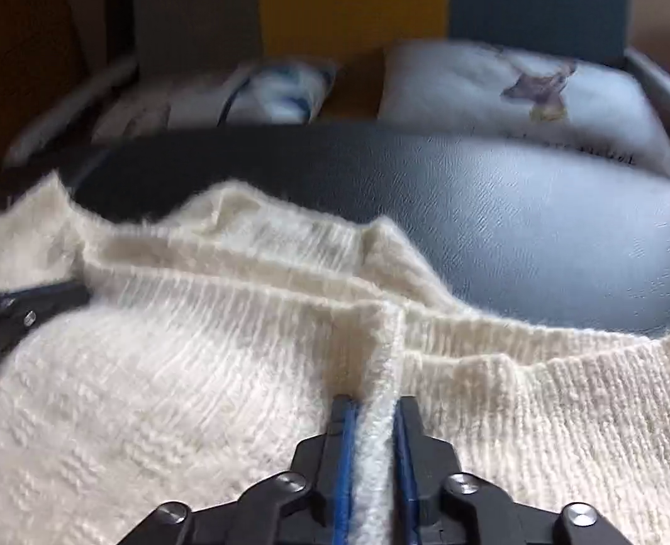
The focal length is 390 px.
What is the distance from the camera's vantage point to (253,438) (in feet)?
0.416

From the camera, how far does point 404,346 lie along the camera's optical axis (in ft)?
0.491

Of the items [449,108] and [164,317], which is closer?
[164,317]

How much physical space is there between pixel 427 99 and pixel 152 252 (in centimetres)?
46.8

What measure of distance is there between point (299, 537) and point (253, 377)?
8.6 cm

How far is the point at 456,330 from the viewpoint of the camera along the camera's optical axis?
149 millimetres

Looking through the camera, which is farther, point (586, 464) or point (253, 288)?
point (253, 288)

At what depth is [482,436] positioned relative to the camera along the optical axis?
0.385 feet

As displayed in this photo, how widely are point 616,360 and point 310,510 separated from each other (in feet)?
0.441

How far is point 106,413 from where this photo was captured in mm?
136

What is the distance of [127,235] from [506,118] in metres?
0.501

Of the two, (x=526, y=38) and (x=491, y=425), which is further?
(x=526, y=38)

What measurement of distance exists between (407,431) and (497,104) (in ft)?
1.764

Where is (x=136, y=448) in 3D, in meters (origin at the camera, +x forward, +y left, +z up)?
(0.127, 0.080, -0.067)

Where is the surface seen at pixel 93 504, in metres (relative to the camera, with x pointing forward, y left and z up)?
(0.108, 0.097, -0.086)

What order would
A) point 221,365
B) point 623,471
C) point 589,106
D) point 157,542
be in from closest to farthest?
point 157,542 → point 623,471 → point 221,365 → point 589,106

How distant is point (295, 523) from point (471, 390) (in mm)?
84

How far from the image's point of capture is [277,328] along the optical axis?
16.2 cm

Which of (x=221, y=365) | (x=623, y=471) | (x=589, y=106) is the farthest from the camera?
(x=589, y=106)

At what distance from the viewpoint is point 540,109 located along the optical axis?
483 millimetres

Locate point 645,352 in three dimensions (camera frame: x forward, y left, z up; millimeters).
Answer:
(125, -134, -32)

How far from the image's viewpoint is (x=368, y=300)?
0.166 metres

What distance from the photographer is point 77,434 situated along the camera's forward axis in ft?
0.427
